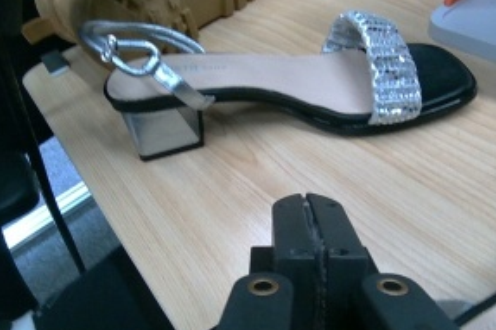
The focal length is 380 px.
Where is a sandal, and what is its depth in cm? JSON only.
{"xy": [393, 80], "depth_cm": 22.7}
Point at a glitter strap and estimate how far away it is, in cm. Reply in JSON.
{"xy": [363, 31], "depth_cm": 23.9}
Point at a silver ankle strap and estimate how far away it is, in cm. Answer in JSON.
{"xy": [95, 31], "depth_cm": 23.6}
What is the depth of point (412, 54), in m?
0.264
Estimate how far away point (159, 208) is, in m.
0.241
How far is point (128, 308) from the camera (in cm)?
27.8
